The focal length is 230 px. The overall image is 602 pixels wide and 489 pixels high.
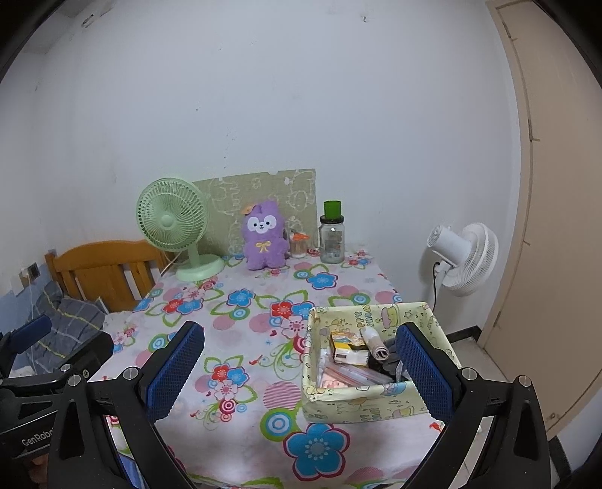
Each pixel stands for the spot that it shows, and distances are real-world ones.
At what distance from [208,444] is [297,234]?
62.8cm

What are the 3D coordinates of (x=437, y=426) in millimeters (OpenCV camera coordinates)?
(192, 235, 214)

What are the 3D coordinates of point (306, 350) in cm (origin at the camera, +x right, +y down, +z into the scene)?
(0.9, 11.5, 27.4)

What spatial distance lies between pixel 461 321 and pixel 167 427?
142.2cm

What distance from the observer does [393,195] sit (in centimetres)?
77.3

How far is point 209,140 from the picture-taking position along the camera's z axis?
663 millimetres

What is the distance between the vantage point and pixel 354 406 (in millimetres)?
223

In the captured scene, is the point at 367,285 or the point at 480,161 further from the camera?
the point at 480,161

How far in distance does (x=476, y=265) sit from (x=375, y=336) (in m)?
0.569

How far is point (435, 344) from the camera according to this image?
0.889 ft

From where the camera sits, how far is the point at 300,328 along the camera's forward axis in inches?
17.85

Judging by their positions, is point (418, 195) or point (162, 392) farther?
point (418, 195)

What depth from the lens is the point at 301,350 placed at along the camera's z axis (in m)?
0.396

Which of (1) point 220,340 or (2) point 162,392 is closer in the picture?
(2) point 162,392

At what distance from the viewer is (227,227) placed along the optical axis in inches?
31.24

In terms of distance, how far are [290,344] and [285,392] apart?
4.33 inches

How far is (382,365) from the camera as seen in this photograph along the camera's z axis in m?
0.276
